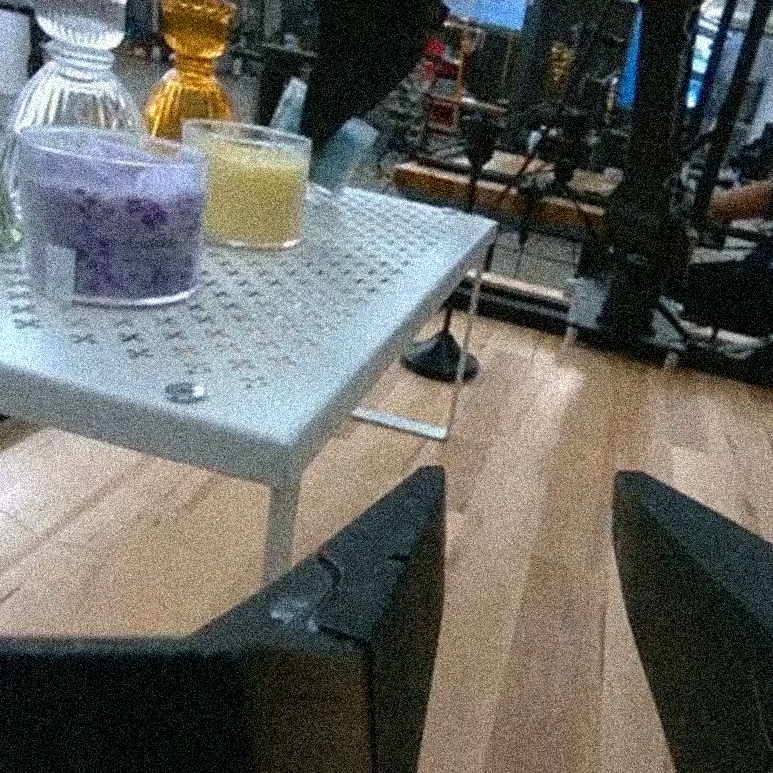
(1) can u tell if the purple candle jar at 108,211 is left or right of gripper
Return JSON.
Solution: {"estimate": "left"}
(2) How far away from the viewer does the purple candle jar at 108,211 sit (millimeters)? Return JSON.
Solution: {"estimate_mm": 206}
